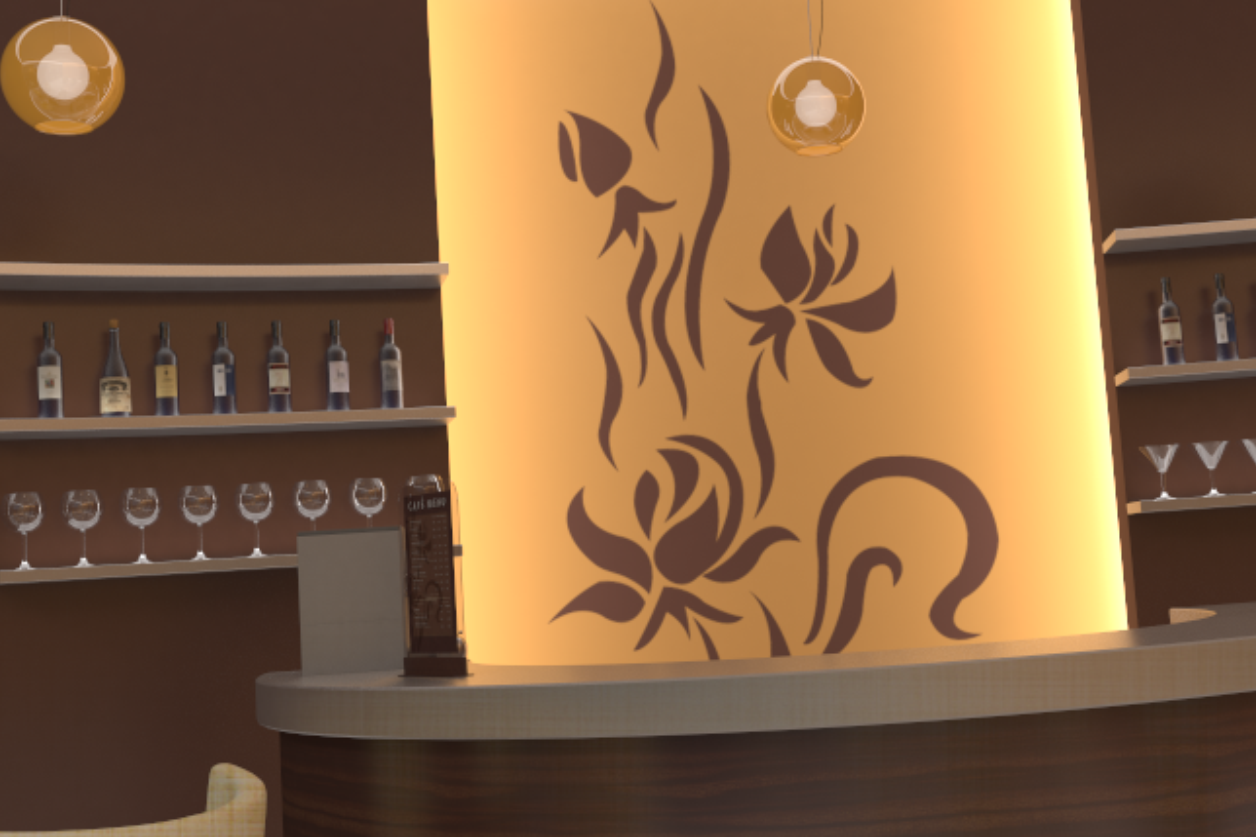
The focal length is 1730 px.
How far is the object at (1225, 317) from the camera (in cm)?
558.4
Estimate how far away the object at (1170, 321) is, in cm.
559.5
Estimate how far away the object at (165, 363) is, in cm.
516.9
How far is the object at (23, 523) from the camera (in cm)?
494.5
